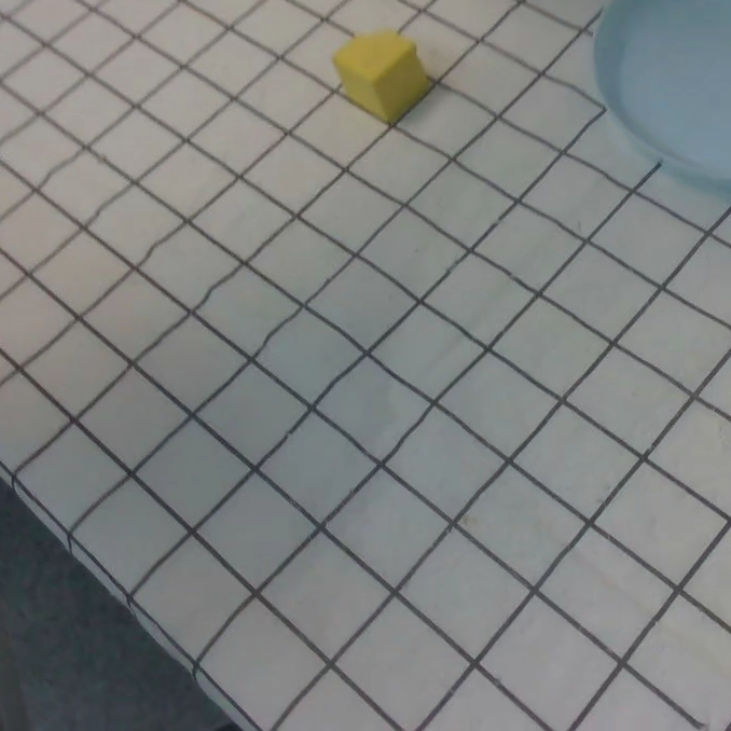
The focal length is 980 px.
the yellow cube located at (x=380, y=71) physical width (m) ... 0.048
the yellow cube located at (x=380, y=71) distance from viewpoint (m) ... 0.549
